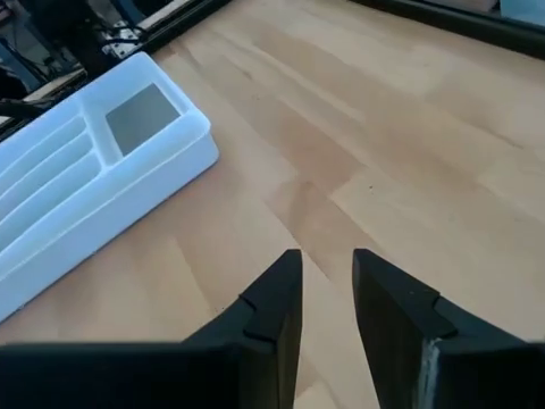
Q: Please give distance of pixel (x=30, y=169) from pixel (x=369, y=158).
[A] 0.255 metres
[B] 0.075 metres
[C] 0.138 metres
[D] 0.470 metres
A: D
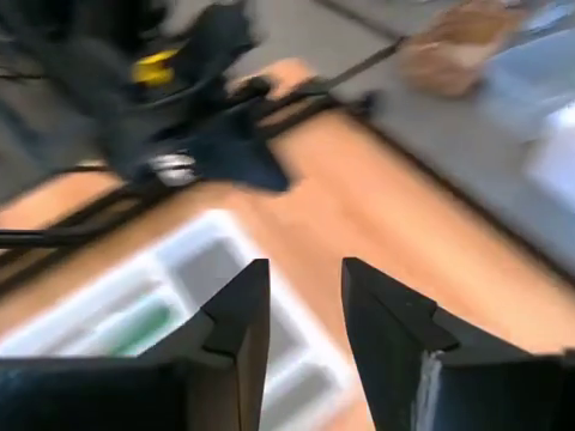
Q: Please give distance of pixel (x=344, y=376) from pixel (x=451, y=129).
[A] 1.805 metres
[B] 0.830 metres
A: A
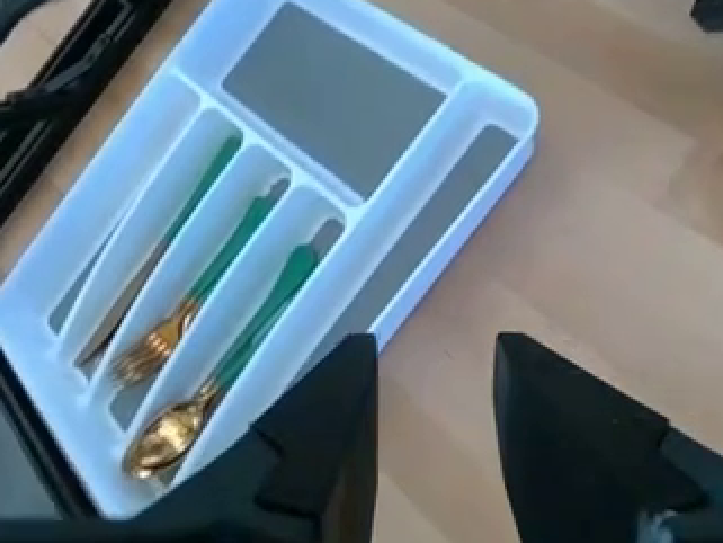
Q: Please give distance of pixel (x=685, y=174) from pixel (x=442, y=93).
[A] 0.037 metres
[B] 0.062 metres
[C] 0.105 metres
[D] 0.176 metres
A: D
